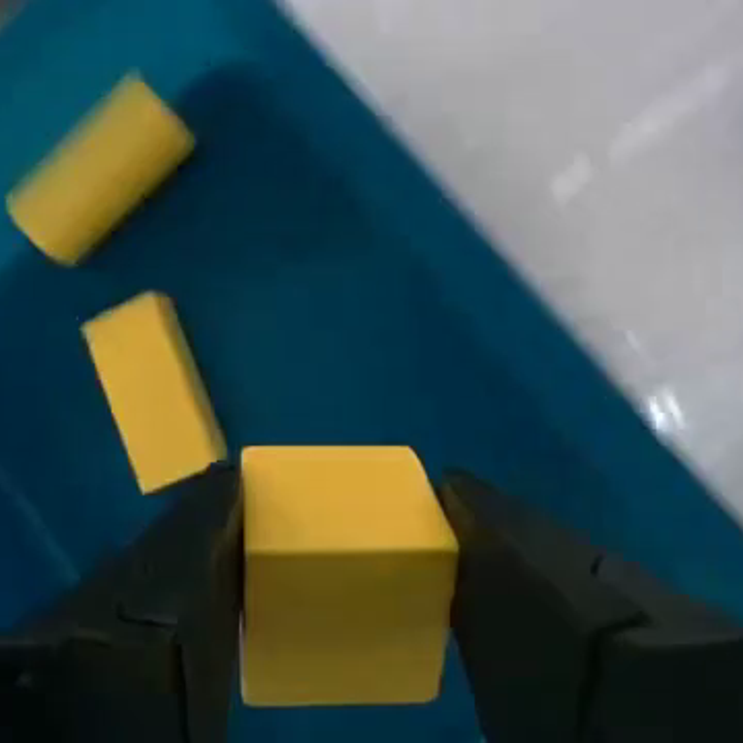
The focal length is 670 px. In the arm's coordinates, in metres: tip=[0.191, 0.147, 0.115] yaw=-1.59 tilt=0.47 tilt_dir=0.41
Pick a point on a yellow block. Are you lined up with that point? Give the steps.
Yellow block: pixel (351, 550)
Where the gripper would land: (344, 494)
Gap right in the image ≈ 0.003 m
Gap up in the image ≈ -0.006 m
Image right, in the arm's axes = (cos(yaw), sin(yaw)) = (cos(-1.59), sin(-1.59)) = (-0.019, -1.000)
Image up, in the arm's axes = (-sin(yaw), cos(yaw)) = (1.000, -0.019)
Move = gap right * image right + gap up * image up = 0.003 * (-0.019, -1.000) + (-0.006) * (1.000, -0.019) = (-0.006, -0.003) m
New position = tip + move = (0.191, 0.147) + (-0.006, -0.003) = (0.185, 0.144) m
Length of the move = sqrt((-0.006)^2 + (-0.003)^2) = 0.007 m
Lined up (within 0.02 m)? 0.007 < 0.02, so yes
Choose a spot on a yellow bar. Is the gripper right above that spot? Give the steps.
Yellow bar: pixel (155, 391)
Where the gripper would land: (344, 494)
Gap right in the image ≈ -0.080 m
Gap up in the image ≈ 0.023 m
Image right, in the arm's axes = (cos(yaw), sin(yaw)) = (cos(-1.59), sin(-1.59)) = (-0.019, -1.000)
Image up, in the arm's axes = (-sin(yaw), cos(yaw)) = (1.000, -0.019)
Move = gap right * image right + gap up * image up = -0.080 * (-0.019, -1.000) + 0.023 * (1.000, -0.019) = (0.025, 0.080) m
New position = tip + move = (0.191, 0.147) + (0.025, 0.080) = (0.216, 0.227) m
Length of the move = sqrt(0.025^2 + 0.080^2) = 0.084 m
Lined up (within 0.02 m)? 0.084 >= 0.02, so no
